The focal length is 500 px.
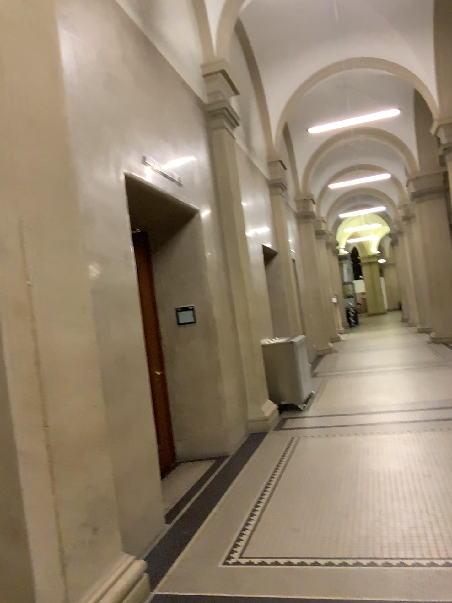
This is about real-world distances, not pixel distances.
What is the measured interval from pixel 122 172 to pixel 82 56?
831 millimetres

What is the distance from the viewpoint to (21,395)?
2312mm

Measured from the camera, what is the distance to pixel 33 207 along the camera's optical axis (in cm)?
248

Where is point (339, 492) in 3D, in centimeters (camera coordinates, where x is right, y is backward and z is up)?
(88, -386, -152)

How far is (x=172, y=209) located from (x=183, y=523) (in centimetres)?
284

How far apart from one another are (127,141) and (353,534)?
329 cm

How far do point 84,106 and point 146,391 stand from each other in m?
1.99

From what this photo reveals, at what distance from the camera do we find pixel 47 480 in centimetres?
233

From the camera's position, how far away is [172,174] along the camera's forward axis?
468cm

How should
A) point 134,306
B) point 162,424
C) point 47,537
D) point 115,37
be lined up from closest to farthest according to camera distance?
point 47,537 < point 134,306 < point 115,37 < point 162,424

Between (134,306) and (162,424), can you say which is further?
(162,424)

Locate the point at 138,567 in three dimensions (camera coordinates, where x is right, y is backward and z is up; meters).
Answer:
(-0.49, -2.86, -1.56)

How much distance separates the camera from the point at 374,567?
275 cm

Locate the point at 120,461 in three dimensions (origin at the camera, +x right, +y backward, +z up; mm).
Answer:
(-673, -3209, -1070)

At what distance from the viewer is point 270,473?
4.45m

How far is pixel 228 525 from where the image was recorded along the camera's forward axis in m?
3.57

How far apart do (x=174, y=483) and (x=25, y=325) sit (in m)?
2.57

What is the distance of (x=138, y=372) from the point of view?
3.47m

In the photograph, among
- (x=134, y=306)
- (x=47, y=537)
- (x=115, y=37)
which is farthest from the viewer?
(x=115, y=37)

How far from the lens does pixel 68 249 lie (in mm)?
2641

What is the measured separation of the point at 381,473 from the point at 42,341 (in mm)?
3068

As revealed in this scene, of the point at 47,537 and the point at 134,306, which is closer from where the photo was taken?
the point at 47,537
